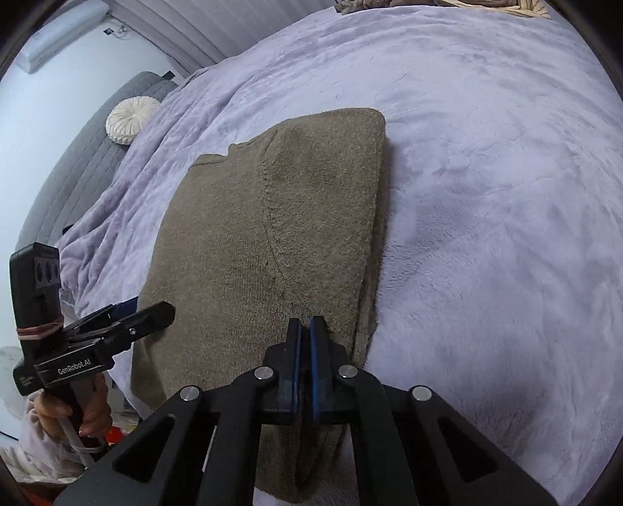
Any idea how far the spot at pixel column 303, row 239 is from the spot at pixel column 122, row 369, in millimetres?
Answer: 324 millimetres.
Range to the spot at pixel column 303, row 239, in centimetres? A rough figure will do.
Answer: 13 centimetres.
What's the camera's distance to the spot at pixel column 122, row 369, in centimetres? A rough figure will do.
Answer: 24 centimetres.
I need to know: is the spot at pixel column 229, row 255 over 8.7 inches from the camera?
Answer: No.
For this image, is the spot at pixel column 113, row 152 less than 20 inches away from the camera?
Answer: No.
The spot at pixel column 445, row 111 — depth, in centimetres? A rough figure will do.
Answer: 14 centimetres.
